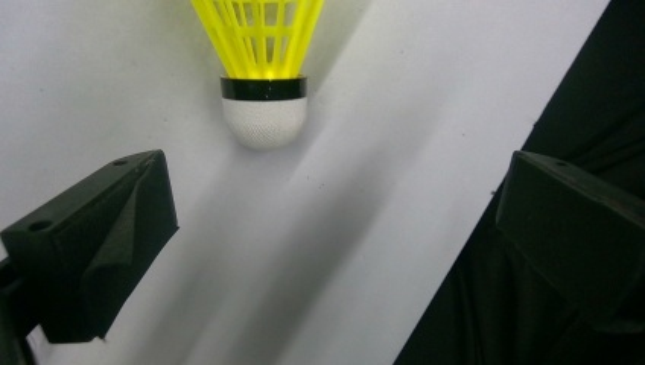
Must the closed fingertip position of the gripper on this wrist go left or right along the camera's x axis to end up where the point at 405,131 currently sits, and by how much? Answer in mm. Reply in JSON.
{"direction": "right", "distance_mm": 29}

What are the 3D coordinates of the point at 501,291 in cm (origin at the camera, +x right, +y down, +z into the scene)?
(12.5, 7.6, 23.0)

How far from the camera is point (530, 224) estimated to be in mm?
81

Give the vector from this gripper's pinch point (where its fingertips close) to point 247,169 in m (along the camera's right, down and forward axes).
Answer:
(-0.032, 0.000, 0.013)

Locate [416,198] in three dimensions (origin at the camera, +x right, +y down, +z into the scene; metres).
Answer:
(0.039, 0.007, 0.139)

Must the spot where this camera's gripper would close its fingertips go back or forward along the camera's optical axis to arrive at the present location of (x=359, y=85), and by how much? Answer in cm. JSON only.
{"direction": "forward", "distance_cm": 1.9}

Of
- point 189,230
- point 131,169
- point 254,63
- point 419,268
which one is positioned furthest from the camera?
point 419,268

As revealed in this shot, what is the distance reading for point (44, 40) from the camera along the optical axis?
101mm

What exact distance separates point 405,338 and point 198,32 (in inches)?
5.77

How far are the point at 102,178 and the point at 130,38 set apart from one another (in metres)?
0.063

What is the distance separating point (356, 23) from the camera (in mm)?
124

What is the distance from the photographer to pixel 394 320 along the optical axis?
0.143 m

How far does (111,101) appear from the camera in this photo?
107 mm

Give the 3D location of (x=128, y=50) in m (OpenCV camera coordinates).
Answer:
(-0.063, -0.043, 0.107)

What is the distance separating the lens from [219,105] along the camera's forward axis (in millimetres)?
116

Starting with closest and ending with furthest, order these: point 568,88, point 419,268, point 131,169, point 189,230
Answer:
point 131,169
point 189,230
point 419,268
point 568,88

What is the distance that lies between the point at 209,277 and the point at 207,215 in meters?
0.023

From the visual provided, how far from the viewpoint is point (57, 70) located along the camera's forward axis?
0.337ft

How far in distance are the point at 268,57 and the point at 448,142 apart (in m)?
0.084

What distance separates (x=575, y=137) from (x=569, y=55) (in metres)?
0.106

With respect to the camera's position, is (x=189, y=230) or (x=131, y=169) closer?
(x=131, y=169)

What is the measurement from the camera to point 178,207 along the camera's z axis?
116mm

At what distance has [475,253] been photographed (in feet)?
0.768

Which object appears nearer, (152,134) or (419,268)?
(152,134)

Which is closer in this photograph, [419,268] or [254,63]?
[254,63]

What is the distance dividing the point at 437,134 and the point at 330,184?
5.0 centimetres

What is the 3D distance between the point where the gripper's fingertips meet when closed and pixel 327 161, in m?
0.020
